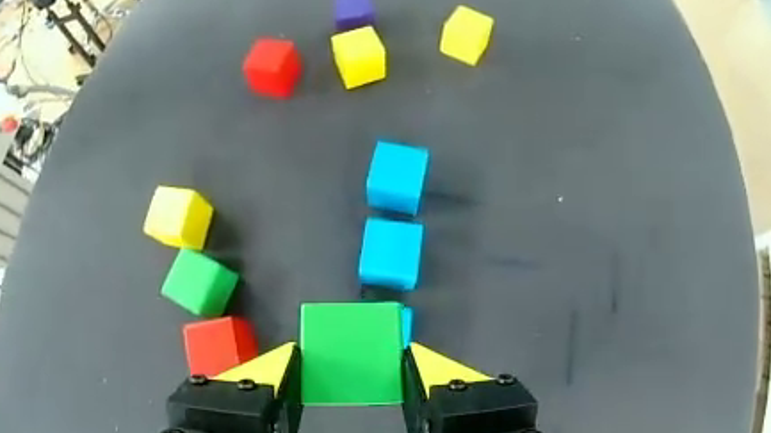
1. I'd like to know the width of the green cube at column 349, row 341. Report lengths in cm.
about 2.9 centimeters
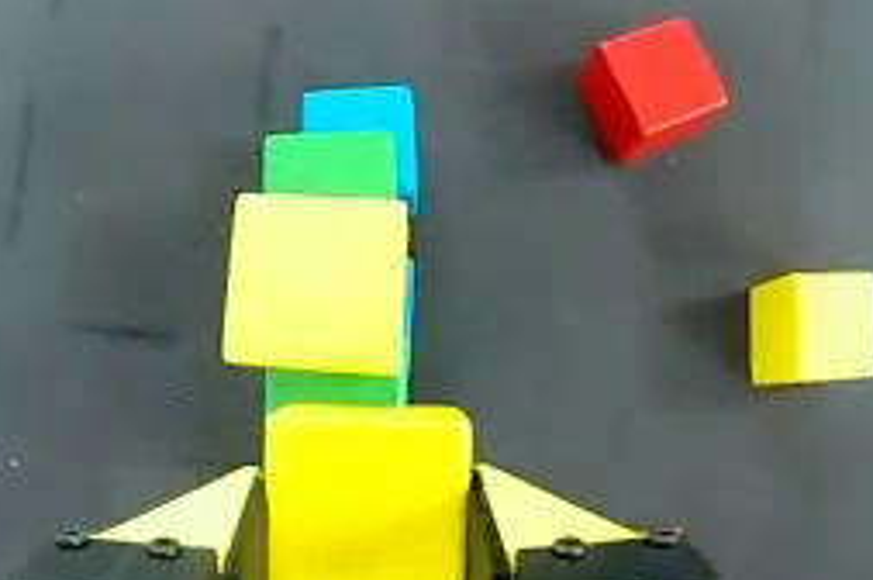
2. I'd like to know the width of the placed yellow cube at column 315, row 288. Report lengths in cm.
about 3.0 centimeters
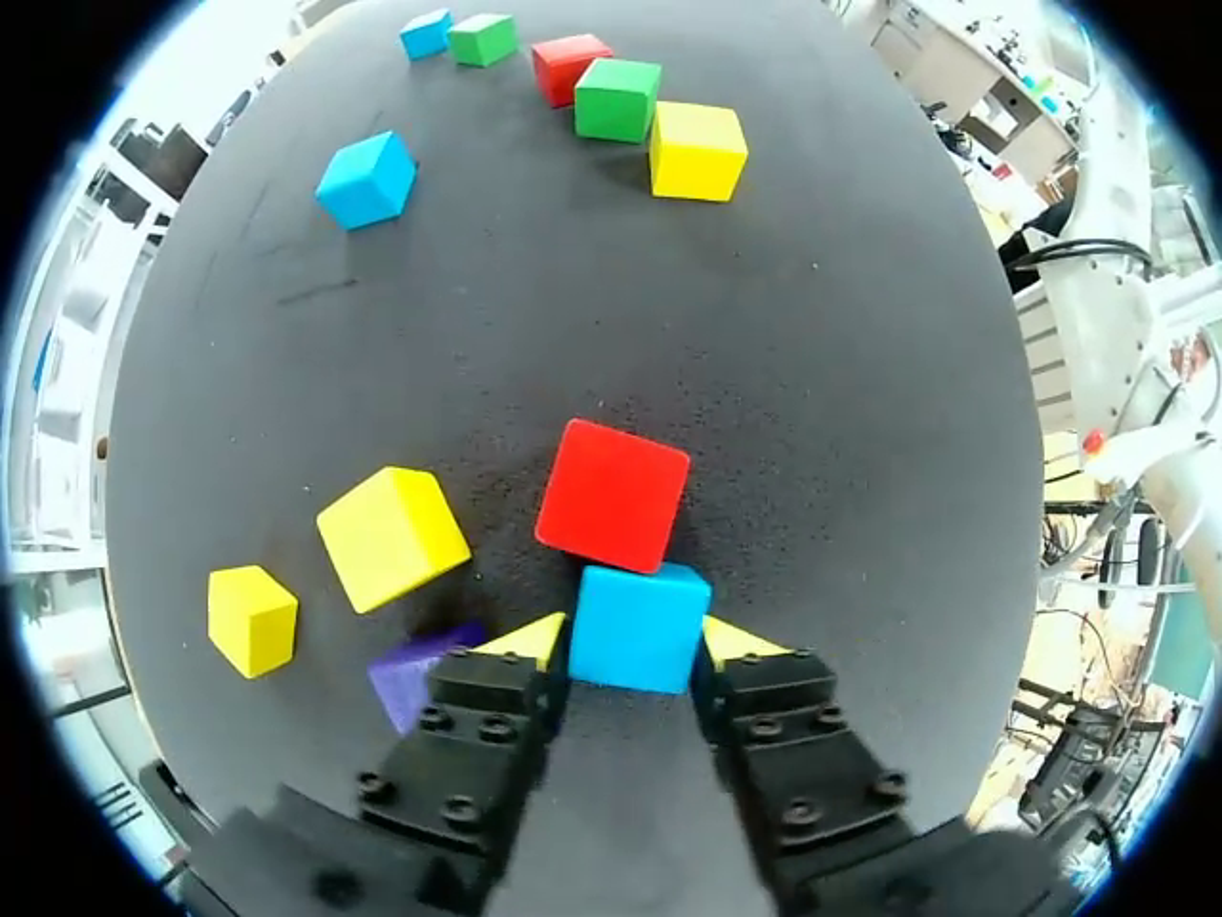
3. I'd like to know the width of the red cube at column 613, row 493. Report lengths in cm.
about 3.1 centimeters
